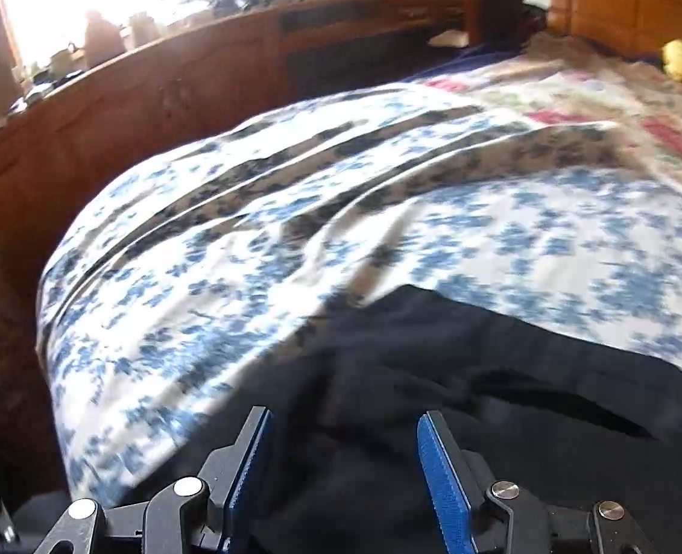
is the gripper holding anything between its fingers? no, the fingers are open with nothing gripped between them.
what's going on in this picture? a gripper with two blue-padded fingers is held over a bed with a floral sheet and some black fabric on it, with wooden furniture behind.
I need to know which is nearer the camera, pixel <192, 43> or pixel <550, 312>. pixel <550, 312>
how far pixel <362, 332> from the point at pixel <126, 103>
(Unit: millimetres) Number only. 967
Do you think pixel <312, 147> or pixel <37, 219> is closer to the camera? pixel <312, 147>
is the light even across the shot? no, the top left corner is blown out by bright light while the lower part is much darker.
